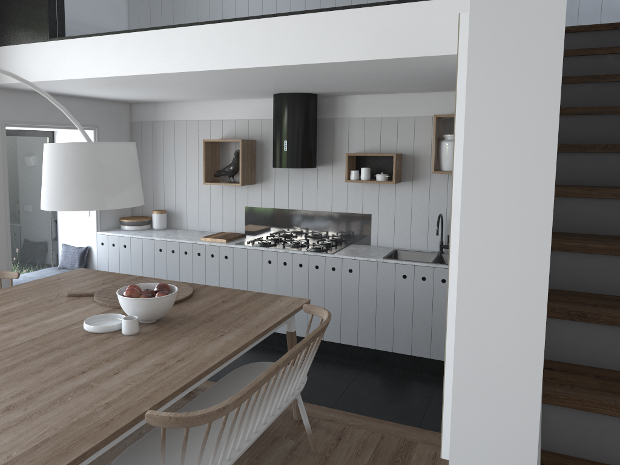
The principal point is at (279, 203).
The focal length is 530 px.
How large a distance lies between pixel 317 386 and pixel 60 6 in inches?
136

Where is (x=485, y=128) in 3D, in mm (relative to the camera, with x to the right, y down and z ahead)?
(423, -156, 1099)

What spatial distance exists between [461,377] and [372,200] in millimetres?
3864

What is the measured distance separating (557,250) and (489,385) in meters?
1.12

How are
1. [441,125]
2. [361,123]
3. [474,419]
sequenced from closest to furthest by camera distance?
[474,419], [441,125], [361,123]

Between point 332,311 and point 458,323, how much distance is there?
3545 mm

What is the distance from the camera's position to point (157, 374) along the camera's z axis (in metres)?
2.16

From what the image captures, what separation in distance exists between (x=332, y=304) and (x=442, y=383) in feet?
3.52

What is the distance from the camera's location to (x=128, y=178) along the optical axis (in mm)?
2361

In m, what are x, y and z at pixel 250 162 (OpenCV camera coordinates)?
(-0.28, -0.41, 5.38)

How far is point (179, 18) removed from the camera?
11.7ft

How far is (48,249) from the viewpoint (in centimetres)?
589

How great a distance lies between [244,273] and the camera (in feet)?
16.3

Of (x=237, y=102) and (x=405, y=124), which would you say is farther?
(x=237, y=102)

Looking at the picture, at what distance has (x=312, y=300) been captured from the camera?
4.71 m

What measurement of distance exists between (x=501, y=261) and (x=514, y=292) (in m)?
0.07

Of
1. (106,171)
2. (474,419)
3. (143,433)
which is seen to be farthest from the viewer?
(143,433)

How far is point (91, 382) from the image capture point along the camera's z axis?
2.09 metres

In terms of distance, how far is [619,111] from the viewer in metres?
2.63

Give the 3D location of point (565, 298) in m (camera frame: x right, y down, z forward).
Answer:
(1.05, 0.34, 1.95)

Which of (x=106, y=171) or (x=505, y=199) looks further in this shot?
(x=106, y=171)

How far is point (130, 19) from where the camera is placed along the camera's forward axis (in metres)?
3.73

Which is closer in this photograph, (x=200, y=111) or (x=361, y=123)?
(x=361, y=123)
